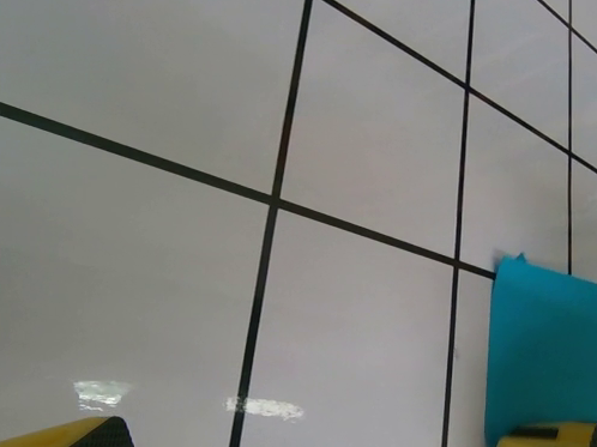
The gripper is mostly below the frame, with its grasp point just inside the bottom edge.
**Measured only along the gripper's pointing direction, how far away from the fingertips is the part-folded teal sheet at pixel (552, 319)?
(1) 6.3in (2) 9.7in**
1

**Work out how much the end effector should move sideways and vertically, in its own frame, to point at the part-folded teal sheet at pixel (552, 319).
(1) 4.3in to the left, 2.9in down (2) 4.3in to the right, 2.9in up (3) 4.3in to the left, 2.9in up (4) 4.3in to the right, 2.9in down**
4

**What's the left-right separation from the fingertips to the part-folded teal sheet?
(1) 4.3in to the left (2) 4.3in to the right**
2

